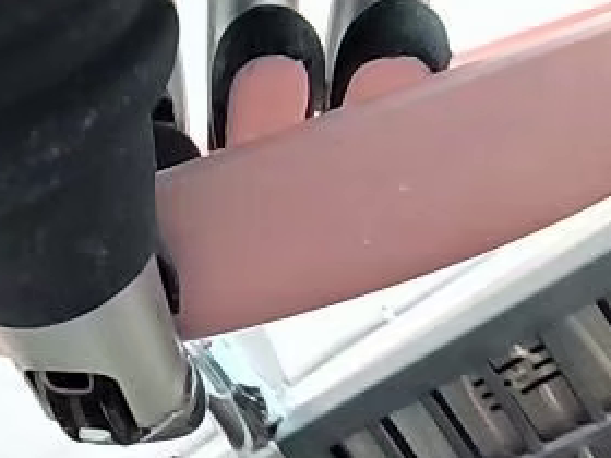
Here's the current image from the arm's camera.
Of the spot at (12, 230) and the pink plate @ (474, 171), which is a longer way from the camera? Use a full sentence.
Answer:
Of the spot at (12, 230) and the pink plate @ (474, 171), the more distant from the viewpoint is the pink plate @ (474, 171).
How far is the spot at (171, 160) from where the picture was taken? Use a full sentence.
Answer:
The depth of the spot at (171, 160) is 11.2 centimeters.
Of the spot at (70, 221) and the spot at (454, 75), which has the smaller depth? Use a full sentence.
Answer:
Between the spot at (70, 221) and the spot at (454, 75), the lens is nearest to the spot at (70, 221).
